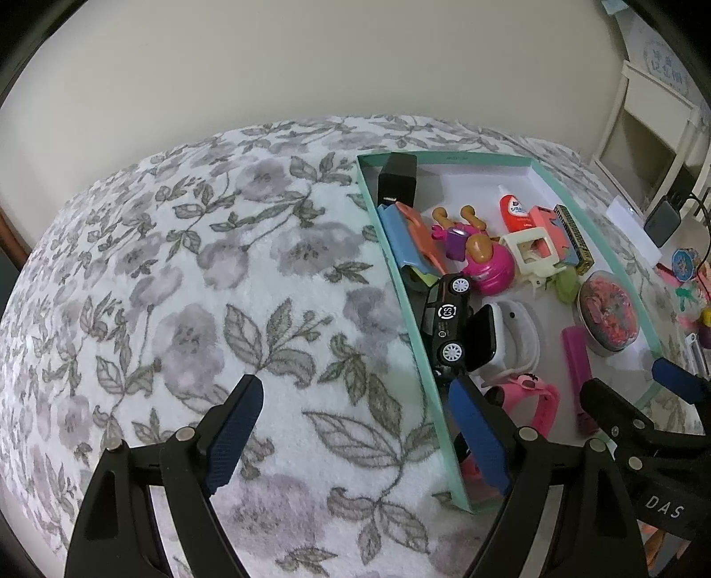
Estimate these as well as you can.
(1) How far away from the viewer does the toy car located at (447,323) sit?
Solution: about 14.2 cm
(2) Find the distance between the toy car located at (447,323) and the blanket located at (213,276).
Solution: about 18.0 cm
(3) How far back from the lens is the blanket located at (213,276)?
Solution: about 20.4 cm
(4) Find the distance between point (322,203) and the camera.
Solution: about 24.3 cm
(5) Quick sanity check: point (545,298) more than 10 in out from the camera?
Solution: no
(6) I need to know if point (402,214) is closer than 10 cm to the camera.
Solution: no
